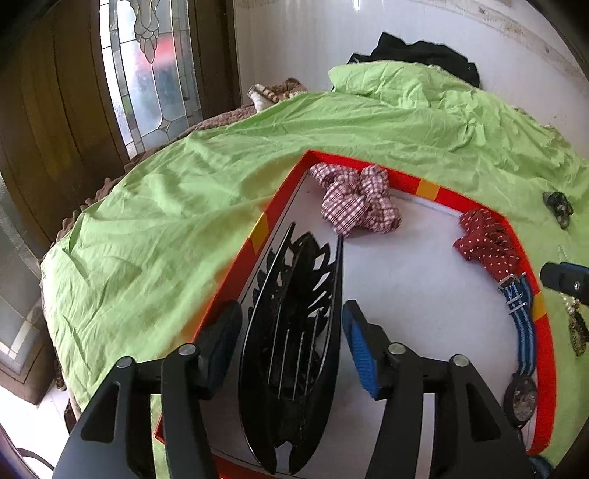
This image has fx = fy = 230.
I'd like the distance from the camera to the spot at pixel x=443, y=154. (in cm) 33.7 cm
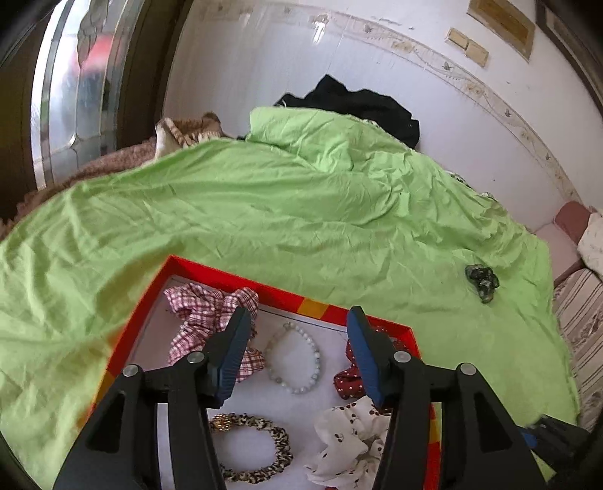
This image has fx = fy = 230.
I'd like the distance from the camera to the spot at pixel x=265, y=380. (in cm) 15.9 cm
